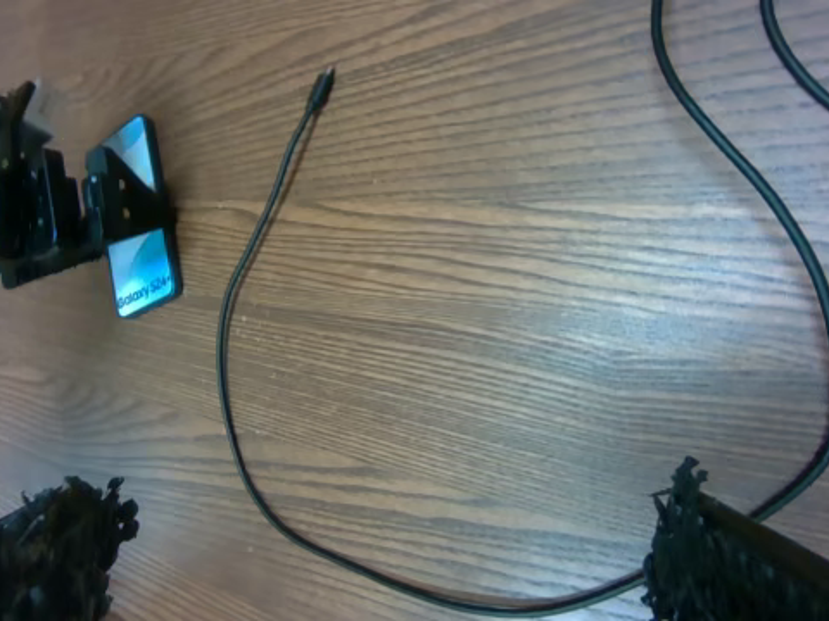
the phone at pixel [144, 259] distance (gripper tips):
40.5 cm.
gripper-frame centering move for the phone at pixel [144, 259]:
Left: 19.7 cm, down: 7.8 cm.
